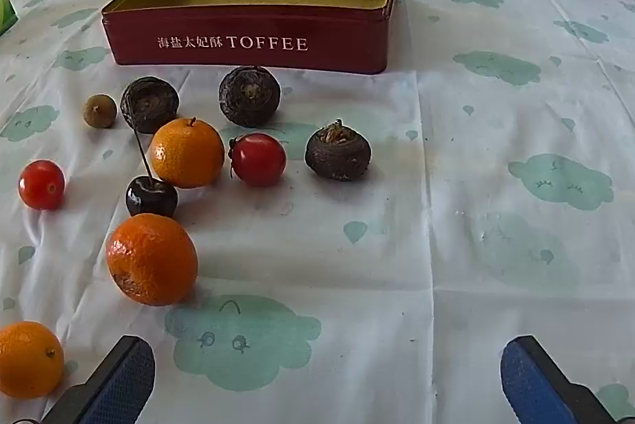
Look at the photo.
Query: From the viewpoint of someone looking out from the camera, is the small brown fruit at (98, 112) on their right or left?
Result: left
Query: If the box drawn around the dark wrinkled fruit at (339, 153) is expanded until it covers the small brown fruit at (98, 112) too, which vertical edge of the box stays where it was, the right or left one?
Result: right
Query: If you ran a tape measure from the lens to each object, which of the small brown fruit at (98, 112) or the orange at (151, 252) would give the larger reading?
Result: the small brown fruit
Query: If the dark wrinkled fruit at (339, 153) and the orange at (151, 252) are sorted by x with reverse=True, which ends up last, the orange at (151, 252) or the dark wrinkled fruit at (339, 153)?
Result: the orange
